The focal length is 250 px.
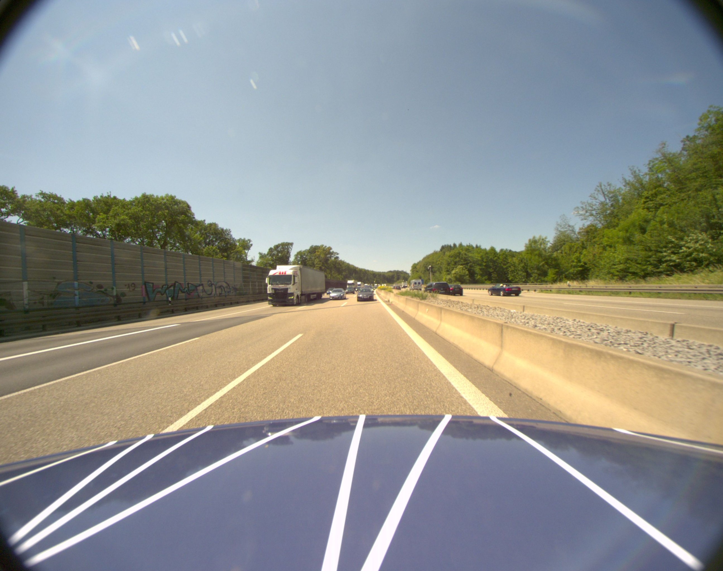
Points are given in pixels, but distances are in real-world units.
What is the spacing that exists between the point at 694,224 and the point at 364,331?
31701 mm

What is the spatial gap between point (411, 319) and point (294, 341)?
5802 mm

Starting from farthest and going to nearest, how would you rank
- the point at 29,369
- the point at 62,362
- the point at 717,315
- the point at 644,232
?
1. the point at 644,232
2. the point at 717,315
3. the point at 62,362
4. the point at 29,369

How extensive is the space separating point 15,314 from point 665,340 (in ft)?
68.8

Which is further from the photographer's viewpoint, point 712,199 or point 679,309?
point 712,199

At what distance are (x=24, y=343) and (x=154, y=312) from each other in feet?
23.2

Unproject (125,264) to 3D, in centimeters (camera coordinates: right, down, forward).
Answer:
(-1536, -153, 1646)

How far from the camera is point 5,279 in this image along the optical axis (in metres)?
11.0

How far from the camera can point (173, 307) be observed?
18.3 m

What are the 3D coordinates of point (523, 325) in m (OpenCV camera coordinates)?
(3.59, 0.82, 5.65)

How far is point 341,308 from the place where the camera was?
65.9 ft

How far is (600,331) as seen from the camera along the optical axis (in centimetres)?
484

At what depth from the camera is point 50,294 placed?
1246cm

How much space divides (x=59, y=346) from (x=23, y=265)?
6.60m

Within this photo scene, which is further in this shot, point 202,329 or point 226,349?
point 202,329

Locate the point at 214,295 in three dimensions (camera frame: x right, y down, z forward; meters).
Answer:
(-14.89, 0.76, 25.54)

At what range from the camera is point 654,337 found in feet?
12.9

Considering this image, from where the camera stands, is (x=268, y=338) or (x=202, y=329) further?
(x=202, y=329)

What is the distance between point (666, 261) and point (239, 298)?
42548 mm

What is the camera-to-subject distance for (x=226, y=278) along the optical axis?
1105 inches

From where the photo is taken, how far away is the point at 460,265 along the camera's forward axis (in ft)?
239

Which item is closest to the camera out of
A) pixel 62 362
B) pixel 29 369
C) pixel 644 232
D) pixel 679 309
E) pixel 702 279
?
pixel 29 369

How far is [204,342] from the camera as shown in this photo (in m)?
8.48
